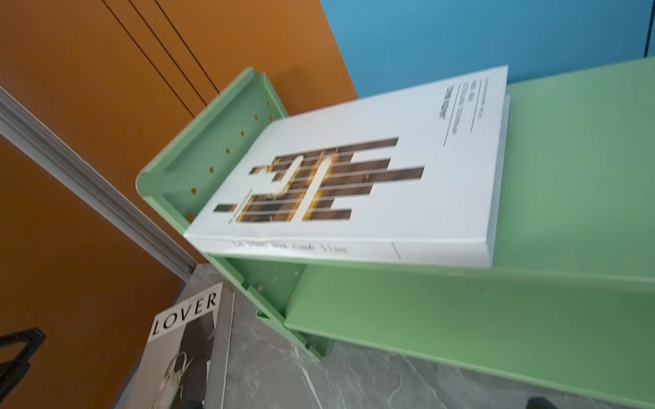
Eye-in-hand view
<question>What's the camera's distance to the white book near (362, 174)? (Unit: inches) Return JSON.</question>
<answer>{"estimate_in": 10.1}</answer>
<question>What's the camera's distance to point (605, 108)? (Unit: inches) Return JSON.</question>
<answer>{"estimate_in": 8.6}</answer>
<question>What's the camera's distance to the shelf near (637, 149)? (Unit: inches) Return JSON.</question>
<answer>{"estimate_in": 7.3}</answer>
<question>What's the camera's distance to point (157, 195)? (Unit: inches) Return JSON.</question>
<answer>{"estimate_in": 12.0}</answer>
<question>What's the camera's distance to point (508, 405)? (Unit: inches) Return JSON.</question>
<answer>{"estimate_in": 13.6}</answer>
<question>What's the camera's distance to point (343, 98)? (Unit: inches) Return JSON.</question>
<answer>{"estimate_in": 18.4}</answer>
